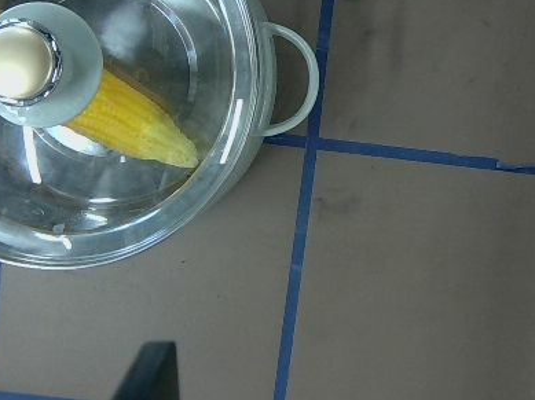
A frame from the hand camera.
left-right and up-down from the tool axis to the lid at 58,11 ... 15.5 cm to the left, then 9.7 cm up.
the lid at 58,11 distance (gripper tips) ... 26.8 cm.
